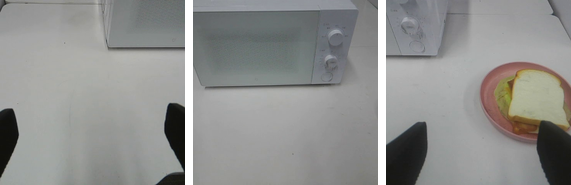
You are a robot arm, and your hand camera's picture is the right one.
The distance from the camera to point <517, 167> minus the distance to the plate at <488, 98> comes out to -8.4 centimeters.
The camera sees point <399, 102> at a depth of 43.6 centimeters.
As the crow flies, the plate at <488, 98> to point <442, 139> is 13.1 centimeters.
